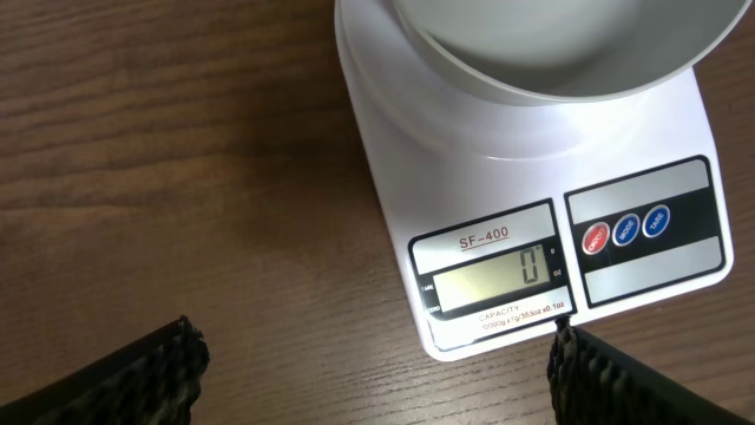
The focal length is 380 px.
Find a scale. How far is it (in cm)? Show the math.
Pixel: (389, 177)
Endpoints: (376, 186), (698, 94)
Size in pixels = √((698 - 376)² + (186 - 94)²) = 335 px
Physical size ≈ 15.0 cm
Distance = focal length · physical size / size in pixels = 380 · 15.0 / 335 = 17.0 cm
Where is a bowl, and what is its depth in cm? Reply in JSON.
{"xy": [555, 53], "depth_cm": 15.7}
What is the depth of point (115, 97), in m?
0.19
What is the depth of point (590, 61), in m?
0.15
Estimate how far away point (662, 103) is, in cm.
17.0
